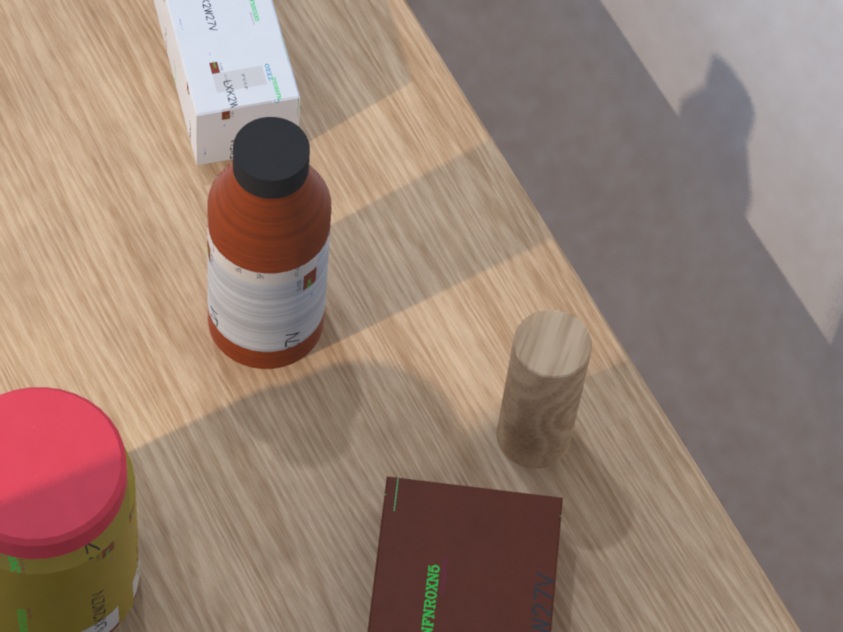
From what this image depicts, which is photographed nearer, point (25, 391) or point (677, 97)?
point (25, 391)

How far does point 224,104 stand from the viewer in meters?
1.229

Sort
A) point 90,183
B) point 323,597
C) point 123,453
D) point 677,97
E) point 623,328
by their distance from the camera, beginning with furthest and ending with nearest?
point 623,328
point 677,97
point 90,183
point 323,597
point 123,453

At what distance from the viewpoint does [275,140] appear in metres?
1.112

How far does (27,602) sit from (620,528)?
0.252 m

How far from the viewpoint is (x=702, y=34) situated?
4.320 feet

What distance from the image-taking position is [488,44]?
62.18 inches

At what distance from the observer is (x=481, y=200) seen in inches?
49.62

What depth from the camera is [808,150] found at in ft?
4.140

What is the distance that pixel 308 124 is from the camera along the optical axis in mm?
1275

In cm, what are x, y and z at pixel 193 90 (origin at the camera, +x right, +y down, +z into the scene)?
(-9.8, -9.7, 123.2)

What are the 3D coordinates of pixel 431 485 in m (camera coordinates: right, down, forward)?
(0.004, 0.069, 1.155)

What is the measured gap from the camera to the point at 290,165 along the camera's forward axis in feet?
3.631

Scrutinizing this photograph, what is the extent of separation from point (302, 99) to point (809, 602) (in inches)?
15.55

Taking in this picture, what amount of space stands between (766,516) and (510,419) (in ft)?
1.109

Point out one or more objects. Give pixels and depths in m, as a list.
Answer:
- cylinder (543,388): 1.134 m

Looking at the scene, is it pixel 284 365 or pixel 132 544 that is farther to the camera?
pixel 284 365

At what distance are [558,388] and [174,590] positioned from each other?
0.177 metres
